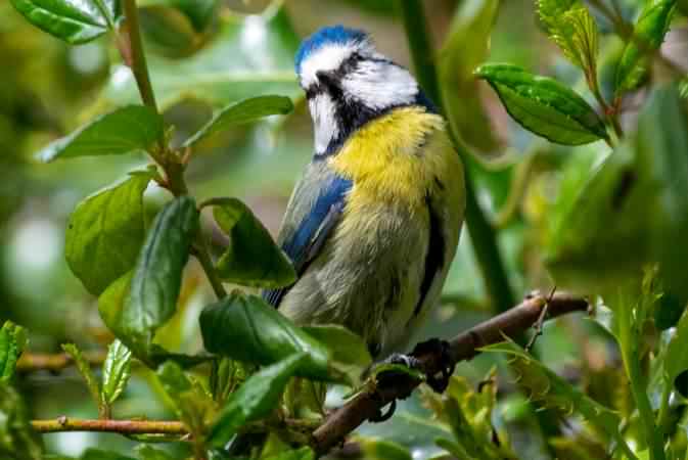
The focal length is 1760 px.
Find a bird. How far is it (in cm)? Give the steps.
Location: (370, 197)
Edge pixels: (364, 32), (373, 357)
Size in pixels = √((373 − 364)² + (357 − 32)²) = 325 px
True size ≈ 8.2 cm
Depth = focal length × true size / size in pixels = 1760 × 8.2 / 325 = 44.4 cm
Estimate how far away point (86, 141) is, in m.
0.291
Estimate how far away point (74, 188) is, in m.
0.577
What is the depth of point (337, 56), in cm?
46.6
